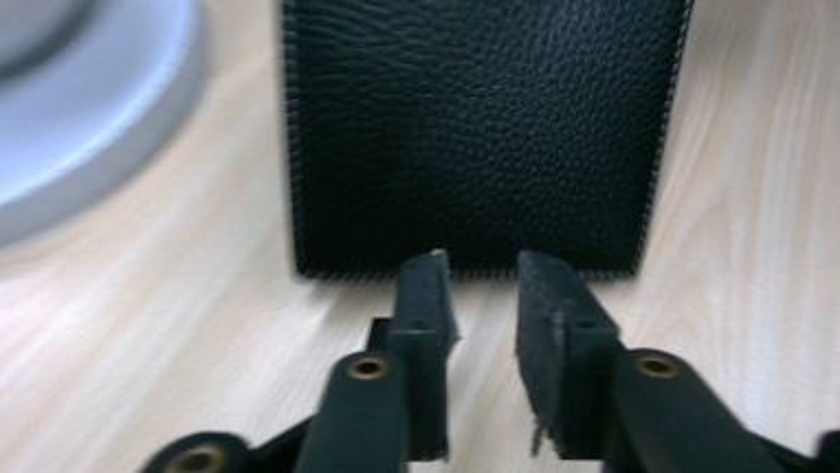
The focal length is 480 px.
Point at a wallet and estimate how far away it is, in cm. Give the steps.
Location: (478, 104)
Endpoints: (289, 136), (662, 136)
Size in the image = 662 - 289 = 373 px
True size ≈ 10.3 cm
Distance from the camera = focal length · true size / size in the image = 480 · 10.3 / 373 = 13.3 cm
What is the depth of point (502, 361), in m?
0.135
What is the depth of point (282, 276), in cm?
14.6
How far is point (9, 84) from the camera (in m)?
0.160
